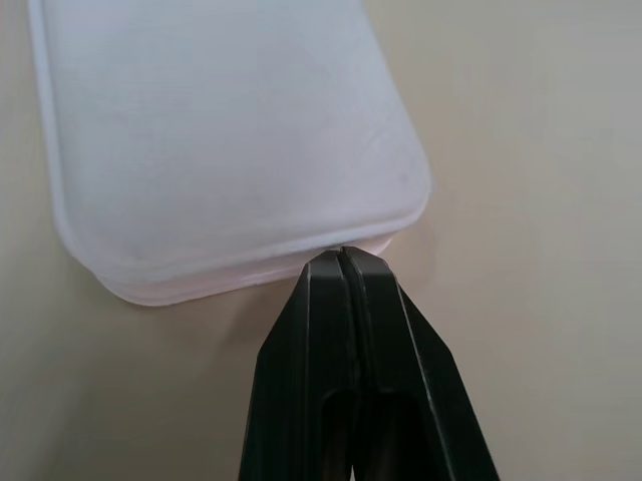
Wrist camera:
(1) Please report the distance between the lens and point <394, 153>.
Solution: In camera coordinates, point <394, 153> has a depth of 0.107 meters.
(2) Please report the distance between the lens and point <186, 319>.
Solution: In camera coordinates, point <186, 319> has a depth of 0.096 meters.
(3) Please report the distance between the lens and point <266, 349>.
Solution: In camera coordinates, point <266, 349> has a depth of 0.064 meters.
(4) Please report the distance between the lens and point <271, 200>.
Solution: In camera coordinates, point <271, 200> has a depth of 0.095 meters.
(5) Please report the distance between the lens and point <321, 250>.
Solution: In camera coordinates, point <321, 250> has a depth of 0.087 meters.
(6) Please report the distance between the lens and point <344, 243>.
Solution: In camera coordinates, point <344, 243> has a depth of 0.088 meters.
